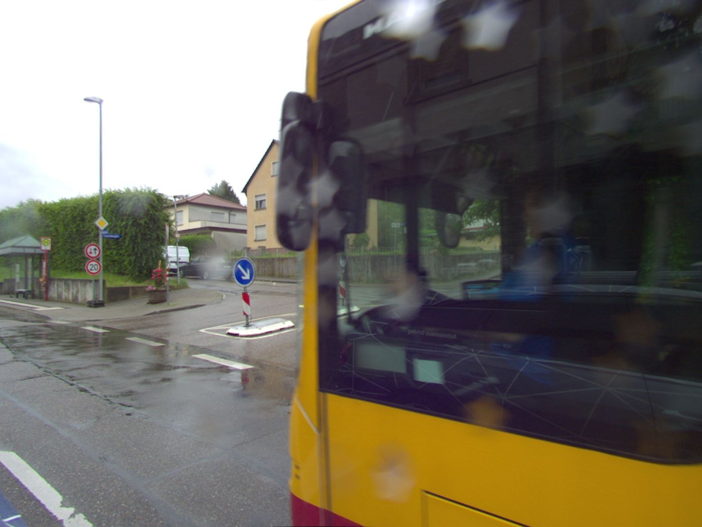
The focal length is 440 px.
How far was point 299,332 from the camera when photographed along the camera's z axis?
378 inches

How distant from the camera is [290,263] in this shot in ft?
83.4

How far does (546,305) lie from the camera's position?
12.4m

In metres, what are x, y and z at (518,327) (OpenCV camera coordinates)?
(3.37, 1.26, 9.07)

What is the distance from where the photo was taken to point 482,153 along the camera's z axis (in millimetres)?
6354

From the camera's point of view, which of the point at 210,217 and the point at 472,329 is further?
the point at 210,217

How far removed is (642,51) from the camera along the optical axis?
3.99 ft

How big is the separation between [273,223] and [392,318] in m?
28.5

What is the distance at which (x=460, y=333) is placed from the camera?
8.99 meters

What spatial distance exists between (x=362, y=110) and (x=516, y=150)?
4.97m

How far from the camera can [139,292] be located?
60.4 ft

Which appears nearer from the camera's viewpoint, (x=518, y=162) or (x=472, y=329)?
(x=518, y=162)

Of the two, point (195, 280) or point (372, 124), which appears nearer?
point (372, 124)

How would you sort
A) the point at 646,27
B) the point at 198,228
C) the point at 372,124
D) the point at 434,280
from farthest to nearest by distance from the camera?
1. the point at 198,228
2. the point at 434,280
3. the point at 372,124
4. the point at 646,27

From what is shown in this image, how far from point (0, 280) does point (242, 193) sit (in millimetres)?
19771

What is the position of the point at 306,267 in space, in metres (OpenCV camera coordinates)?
(-2.53, 0.22, 24.64)

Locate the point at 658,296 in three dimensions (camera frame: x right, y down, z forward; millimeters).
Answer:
(918, 95, 1372)

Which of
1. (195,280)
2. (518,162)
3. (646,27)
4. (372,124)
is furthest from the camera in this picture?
(195,280)

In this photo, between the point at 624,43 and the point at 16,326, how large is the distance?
14948 millimetres

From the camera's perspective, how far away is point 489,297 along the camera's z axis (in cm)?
1464

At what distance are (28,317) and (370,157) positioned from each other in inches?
708

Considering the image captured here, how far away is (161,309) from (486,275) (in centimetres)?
1709

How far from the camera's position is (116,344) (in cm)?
1993
